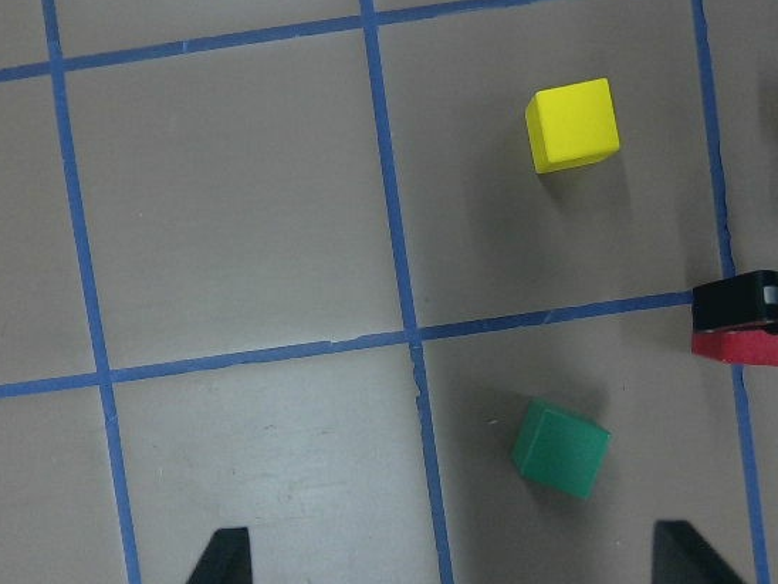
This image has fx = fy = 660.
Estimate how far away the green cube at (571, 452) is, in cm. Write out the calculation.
Actual size ≈ 5.8 cm
Edge pixels: (520, 433), (601, 463)
Size in pixels = sqrt((601 - 520)^2 + (463 - 433)^2) = 86 px
Distance from the camera = focal length * actual size / size in pixels = 660 * 5.8 / 86 = 44.5 cm
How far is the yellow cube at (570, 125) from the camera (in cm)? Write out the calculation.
Actual size ≈ 5.9 cm
Edge pixels: (528, 134), (614, 117)
Size in pixels = sqrt((614 - 528)^2 + (134 - 117)^2) = 88 px
Distance from the camera = focal length * actual size / size in pixels = 660 * 5.9 / 88 = 44.3 cm
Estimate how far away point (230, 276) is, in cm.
49.9
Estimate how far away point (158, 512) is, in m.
0.506
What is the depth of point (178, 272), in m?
0.499
